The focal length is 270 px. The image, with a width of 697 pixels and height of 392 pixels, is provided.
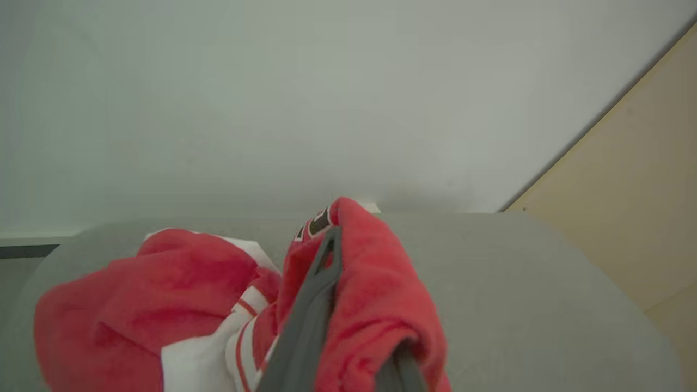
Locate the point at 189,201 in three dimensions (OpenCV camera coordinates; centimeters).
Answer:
(-28.1, -2.6, 46.8)

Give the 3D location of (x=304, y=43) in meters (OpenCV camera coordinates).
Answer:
(-0.061, -0.238, 0.363)

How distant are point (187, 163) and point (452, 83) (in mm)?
474

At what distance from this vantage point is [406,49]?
0.412 m

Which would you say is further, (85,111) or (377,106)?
(377,106)

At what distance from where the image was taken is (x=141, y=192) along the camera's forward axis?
1.400 feet

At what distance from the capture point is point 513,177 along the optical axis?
2.453 feet

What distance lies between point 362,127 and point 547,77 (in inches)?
16.00

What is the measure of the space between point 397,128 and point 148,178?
17.00 inches

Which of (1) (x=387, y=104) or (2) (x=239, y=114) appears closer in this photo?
(2) (x=239, y=114)

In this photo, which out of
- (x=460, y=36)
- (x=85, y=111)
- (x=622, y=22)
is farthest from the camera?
(x=622, y=22)

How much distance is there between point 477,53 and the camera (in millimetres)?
451

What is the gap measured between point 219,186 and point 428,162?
43.2cm

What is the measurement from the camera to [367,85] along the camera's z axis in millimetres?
431

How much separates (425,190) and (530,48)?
33.6cm

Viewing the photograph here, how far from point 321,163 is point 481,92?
0.338m

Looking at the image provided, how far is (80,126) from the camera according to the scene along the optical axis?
0.336 m

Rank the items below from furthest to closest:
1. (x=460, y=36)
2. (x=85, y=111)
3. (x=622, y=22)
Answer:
1. (x=622, y=22)
2. (x=460, y=36)
3. (x=85, y=111)

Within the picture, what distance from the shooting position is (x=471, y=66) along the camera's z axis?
46.7 centimetres

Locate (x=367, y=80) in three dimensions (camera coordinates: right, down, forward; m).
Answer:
(0.031, -0.218, 0.427)

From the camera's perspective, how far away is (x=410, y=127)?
0.515 meters

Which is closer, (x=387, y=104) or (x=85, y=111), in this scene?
(x=85, y=111)

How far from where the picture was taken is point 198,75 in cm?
34.8
